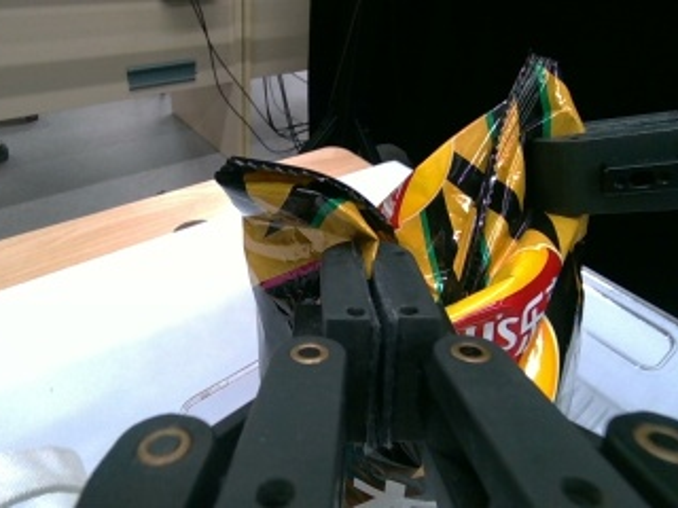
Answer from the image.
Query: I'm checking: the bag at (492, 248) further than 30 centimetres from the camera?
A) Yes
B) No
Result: B) No
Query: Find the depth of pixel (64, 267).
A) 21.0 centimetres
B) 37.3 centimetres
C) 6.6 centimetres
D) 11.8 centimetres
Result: B) 37.3 centimetres
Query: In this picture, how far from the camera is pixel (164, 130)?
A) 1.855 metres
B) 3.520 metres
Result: A) 1.855 metres
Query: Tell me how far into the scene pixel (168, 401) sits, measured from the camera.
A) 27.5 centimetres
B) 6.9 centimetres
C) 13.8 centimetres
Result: A) 27.5 centimetres
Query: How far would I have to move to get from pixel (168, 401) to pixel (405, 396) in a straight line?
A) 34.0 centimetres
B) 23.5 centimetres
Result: B) 23.5 centimetres
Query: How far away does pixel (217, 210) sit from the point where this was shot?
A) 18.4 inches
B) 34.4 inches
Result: A) 18.4 inches
